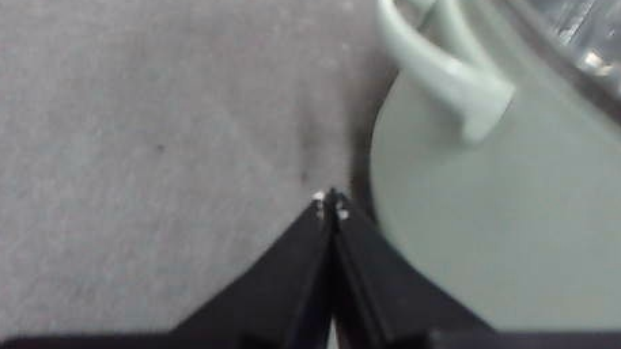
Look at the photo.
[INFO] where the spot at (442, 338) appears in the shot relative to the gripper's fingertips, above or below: Below
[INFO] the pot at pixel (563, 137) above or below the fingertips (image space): Above
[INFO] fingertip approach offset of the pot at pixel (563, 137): 0.07 m
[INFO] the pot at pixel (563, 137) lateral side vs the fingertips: Right
